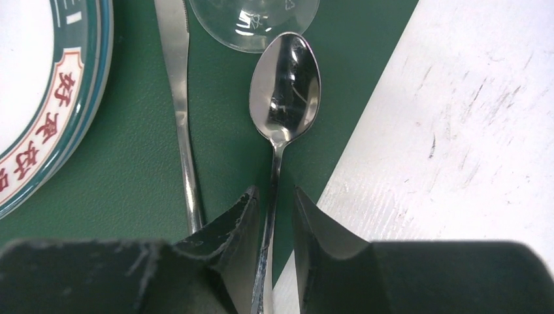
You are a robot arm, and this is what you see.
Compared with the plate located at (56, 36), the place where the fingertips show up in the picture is lower.
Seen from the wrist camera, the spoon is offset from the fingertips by 0.7 cm right.
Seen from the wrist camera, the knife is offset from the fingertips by 5.1 cm left.
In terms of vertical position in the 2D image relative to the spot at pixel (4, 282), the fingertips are further up.
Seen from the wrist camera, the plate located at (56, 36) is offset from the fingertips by 9.6 cm left.
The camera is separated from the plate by 12.5 cm.
